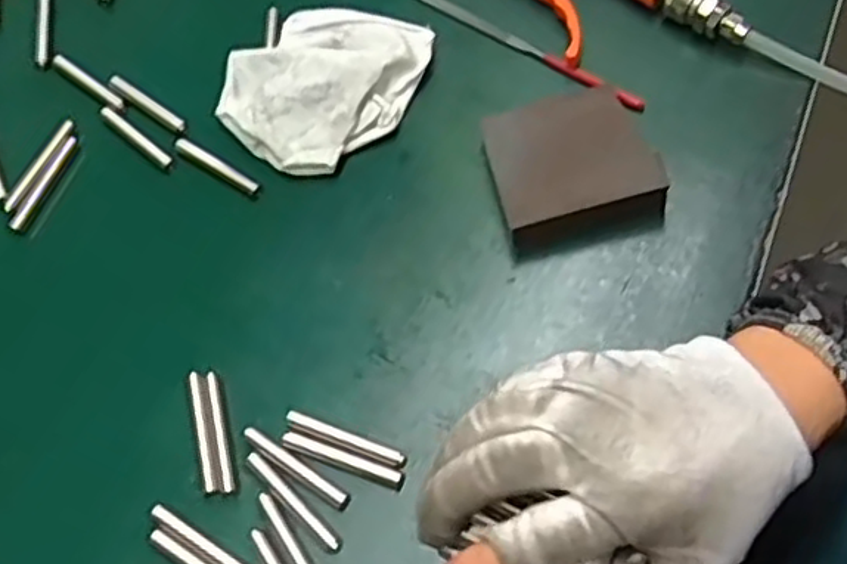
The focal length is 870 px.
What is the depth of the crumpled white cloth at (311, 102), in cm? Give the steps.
Edge pixels: (220, 93), (415, 91)
Actual span ≈ 10.7 cm
Apparent span = √((415 - 220)² + (93 - 91)²) = 195 px
Depth = focal length × actual span / apparent span = 870 × 10.7 / 195 = 47.7 cm
